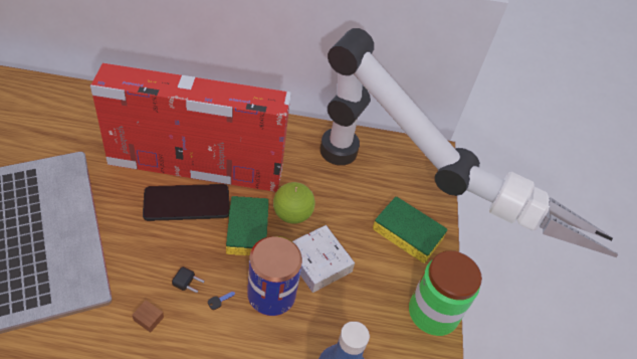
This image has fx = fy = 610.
(1) So how far is the box @ 192,126 from the phone @ 186,202?
A: 249 mm B: 139 mm
Solution: B
(2) How far back from the lens is the spot at 312,246?
A: 1603 mm B: 967 mm C: 583 mm D: 352 mm
Solution: B
(3) how far away is the jar @ 445,293 from the camera in this shot
A: 840 mm B: 1392 mm
Solution: A
(4) I'd like the distance from the camera to the box @ 192,126.
A: 953 mm B: 629 mm
Solution: A
(5) Which of the spot at 540,255 or the can @ 273,275 is the shorter distance from the camera?
A: the spot at 540,255 B: the can @ 273,275
Solution: B
